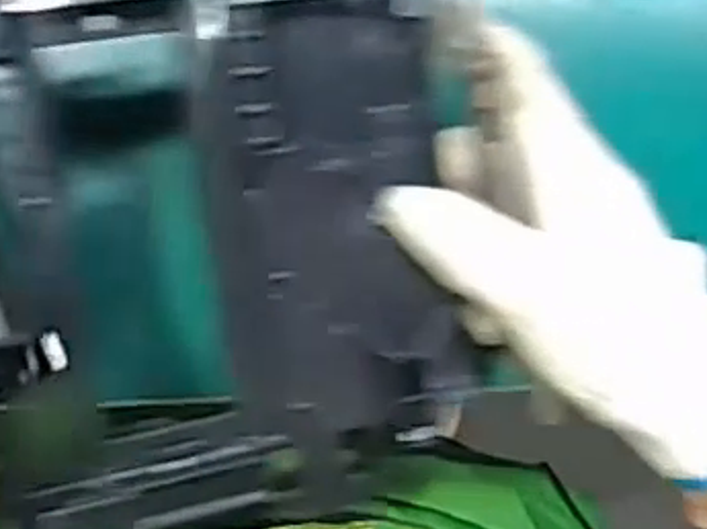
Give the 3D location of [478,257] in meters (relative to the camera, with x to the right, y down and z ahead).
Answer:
(0.041, -0.002, 0.385)

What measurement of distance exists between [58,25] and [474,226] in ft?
0.478

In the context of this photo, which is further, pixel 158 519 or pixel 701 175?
pixel 701 175

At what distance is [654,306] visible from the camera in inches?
14.94

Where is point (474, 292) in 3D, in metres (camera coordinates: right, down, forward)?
(0.040, 0.009, 0.386)

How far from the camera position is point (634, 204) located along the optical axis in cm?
38.5

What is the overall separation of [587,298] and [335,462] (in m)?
0.102

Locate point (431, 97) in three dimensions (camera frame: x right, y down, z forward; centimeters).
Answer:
(2.7, -5.9, 41.4)

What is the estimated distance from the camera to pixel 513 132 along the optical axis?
381 mm

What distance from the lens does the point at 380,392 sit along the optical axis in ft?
1.329

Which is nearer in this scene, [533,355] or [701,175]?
[533,355]

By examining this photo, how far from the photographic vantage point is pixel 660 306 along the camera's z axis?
0.379 meters

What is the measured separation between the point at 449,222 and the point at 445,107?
4.9cm

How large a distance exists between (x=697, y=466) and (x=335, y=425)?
118mm

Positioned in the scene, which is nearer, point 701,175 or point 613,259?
point 613,259

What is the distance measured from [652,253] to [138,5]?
0.182 m

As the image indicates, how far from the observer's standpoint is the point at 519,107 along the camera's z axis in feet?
1.245

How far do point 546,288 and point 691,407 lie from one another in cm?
5.9

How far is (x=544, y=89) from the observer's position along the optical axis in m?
0.383

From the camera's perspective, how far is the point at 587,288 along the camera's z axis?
1.243 ft

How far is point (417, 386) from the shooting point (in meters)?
0.405
